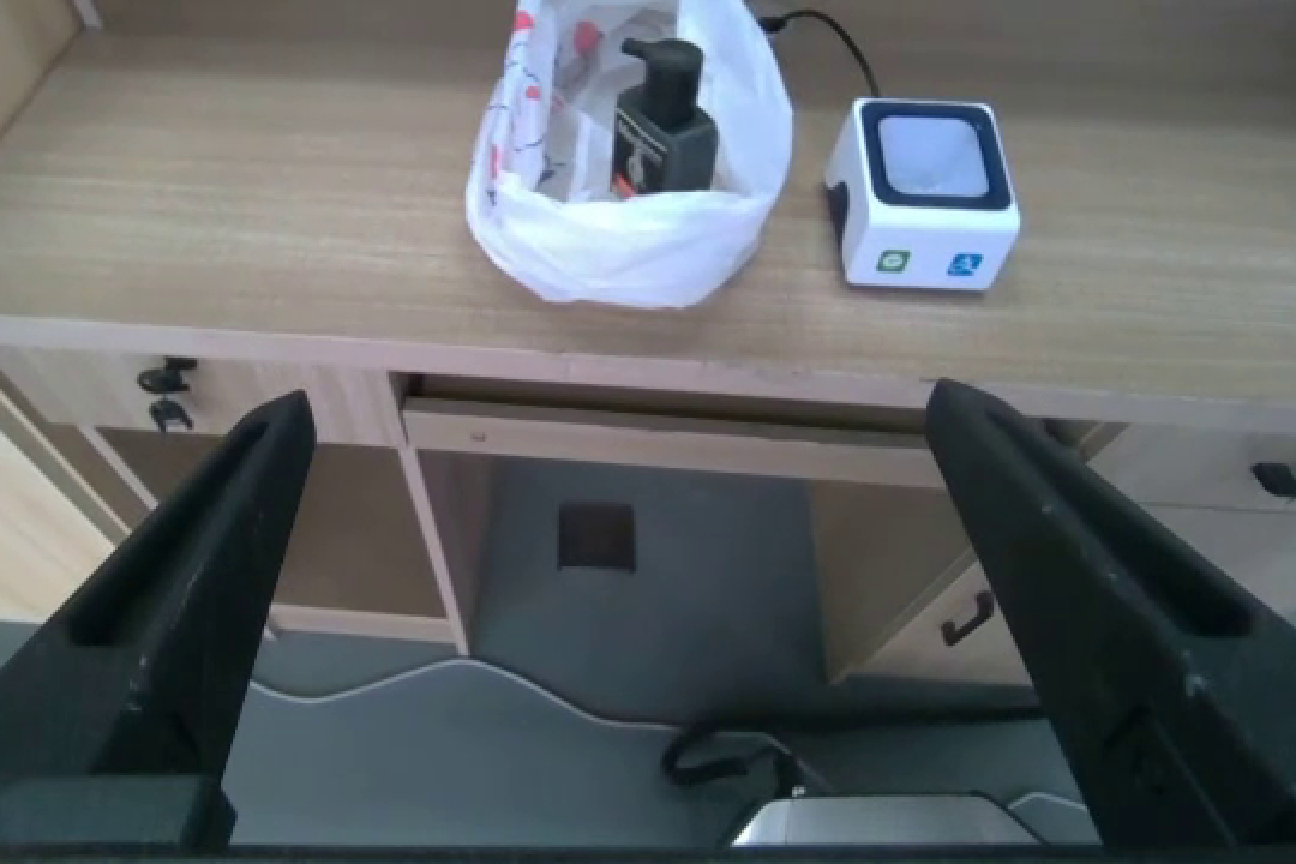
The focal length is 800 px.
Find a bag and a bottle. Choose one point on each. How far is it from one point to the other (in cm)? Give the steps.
Bag: at (646, 250), depth ≈ 42.5 cm
Bottle: at (668, 133), depth ≈ 43.9 cm
Gap across the image ≈ 7.0 cm
Depth gap = 43.9 - 42.5 = 1.4 cm
Distance = √(gap across the image² + depth gap²) = √(7.0² + 1.4²) = 7.1 cm
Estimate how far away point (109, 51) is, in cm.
63.5
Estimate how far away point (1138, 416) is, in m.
0.482
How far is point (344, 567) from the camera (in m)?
0.999
